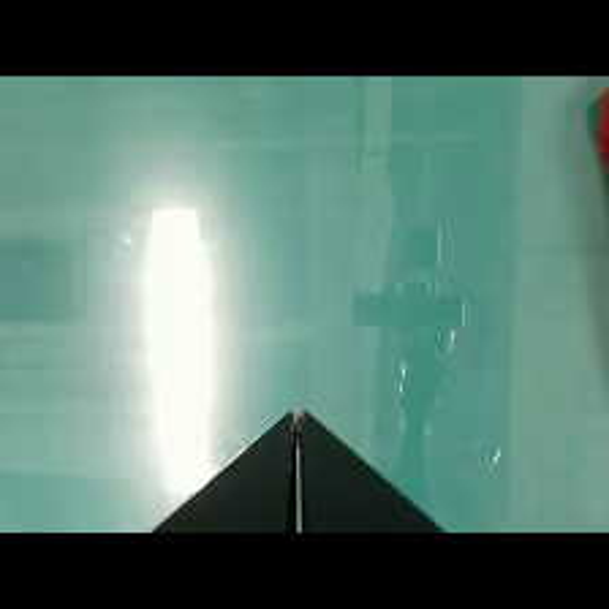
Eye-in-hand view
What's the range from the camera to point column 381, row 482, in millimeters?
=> 126 millimeters.
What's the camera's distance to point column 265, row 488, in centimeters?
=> The depth is 12 centimeters.
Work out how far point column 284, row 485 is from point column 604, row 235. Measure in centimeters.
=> roughly 36 centimeters
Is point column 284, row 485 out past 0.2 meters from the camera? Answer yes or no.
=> No.
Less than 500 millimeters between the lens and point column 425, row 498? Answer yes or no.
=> Yes.
